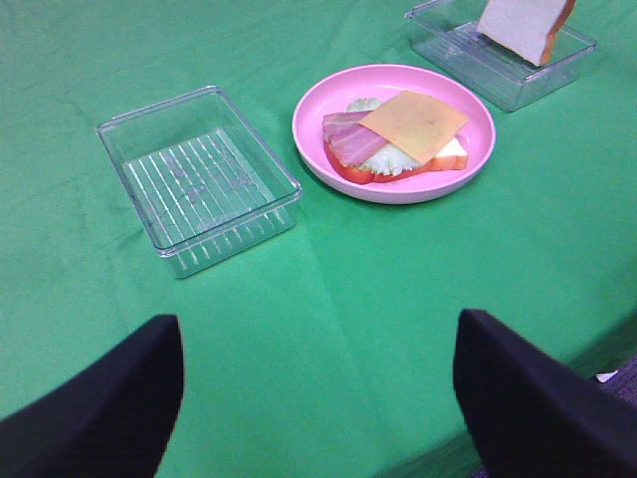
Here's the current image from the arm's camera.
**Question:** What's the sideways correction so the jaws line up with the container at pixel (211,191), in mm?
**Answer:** 101 mm to the left to line up with the container at pixel (211,191).

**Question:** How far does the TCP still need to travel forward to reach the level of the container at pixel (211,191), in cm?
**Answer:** Something like 37.4 cm.

